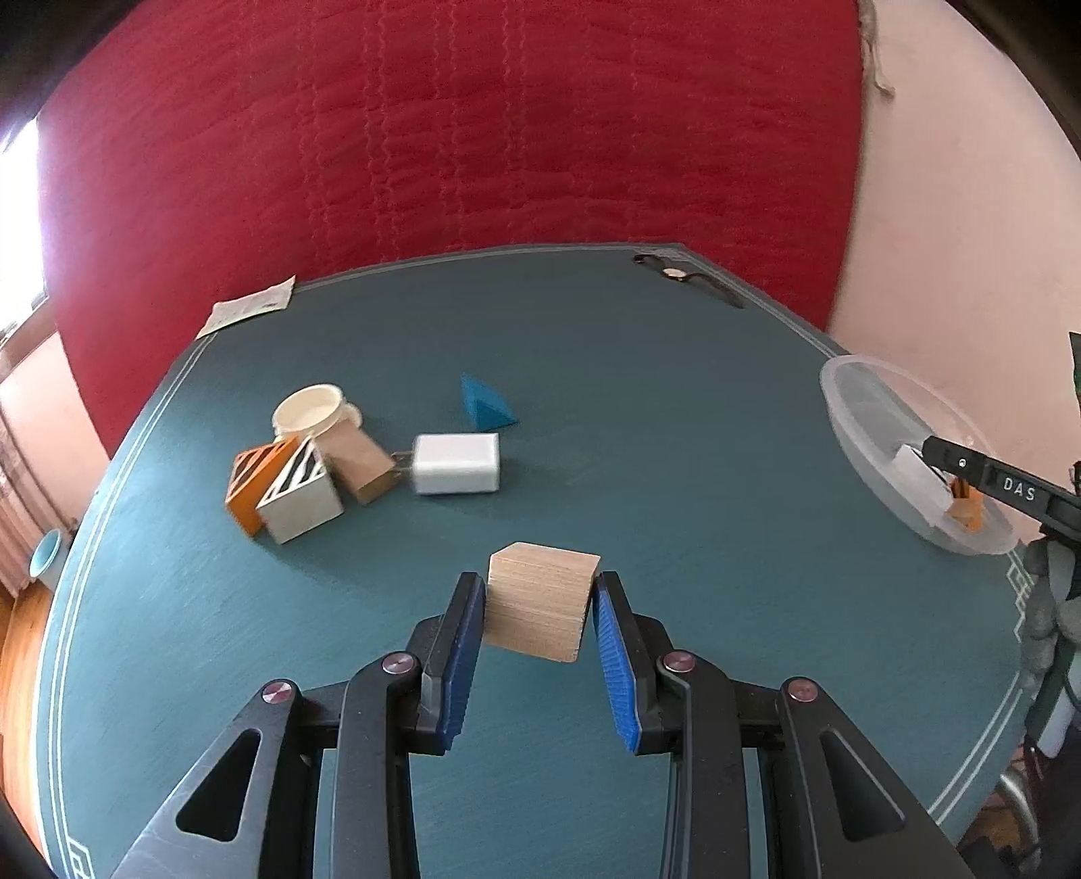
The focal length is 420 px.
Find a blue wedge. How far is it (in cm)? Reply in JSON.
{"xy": [487, 404], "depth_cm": 24.5}
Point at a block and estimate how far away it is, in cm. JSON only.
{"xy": [541, 606], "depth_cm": 11.6}
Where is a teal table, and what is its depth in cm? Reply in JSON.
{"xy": [676, 420], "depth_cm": 27.2}
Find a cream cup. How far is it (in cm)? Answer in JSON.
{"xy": [311, 410], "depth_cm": 24.4}
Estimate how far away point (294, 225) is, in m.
0.453
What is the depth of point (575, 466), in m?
0.239
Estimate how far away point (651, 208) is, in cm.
58.1
